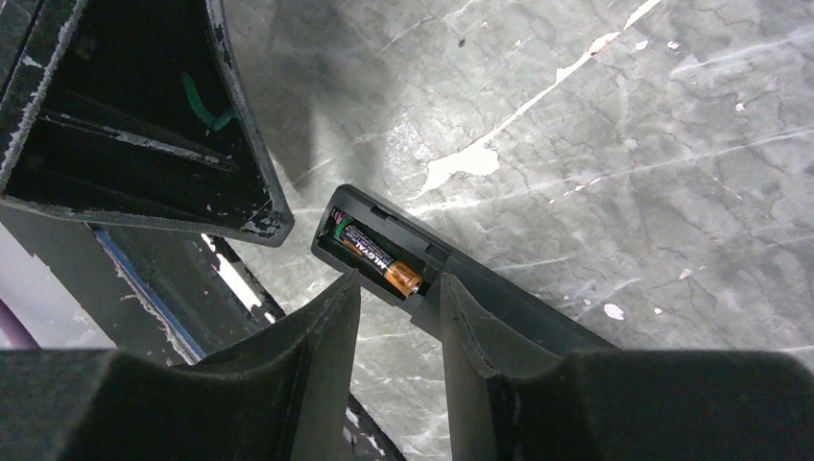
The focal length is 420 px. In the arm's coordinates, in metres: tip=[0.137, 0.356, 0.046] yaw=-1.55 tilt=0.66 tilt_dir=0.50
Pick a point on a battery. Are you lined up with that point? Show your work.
Battery: pixel (399, 274)
Going straight down, the gripper lands at: (419, 259)
Gap right in the image ≈ -0.007 m
Gap up in the image ≈ -0.005 m
Image right, in the arm's axes = (cos(yaw), sin(yaw)) = (cos(-1.55), sin(-1.55)) = (0.021, -1.000)
Image up, in the arm's axes = (-sin(yaw), cos(yaw)) = (1.000, 0.021)
Move = gap right × image right + gap up × image up = -0.007 × (0.021, -1.000) + (-0.005) × (1.000, 0.021) = (-0.005, 0.007) m
New position = tip + move = (0.137, 0.356) + (-0.005, 0.007) = (0.132, 0.363) m
Length of the move = √((-0.005)² + 0.007²) = 0.009 m
Lined up (within 0.02 m)? 0.009 < 0.02, so yes
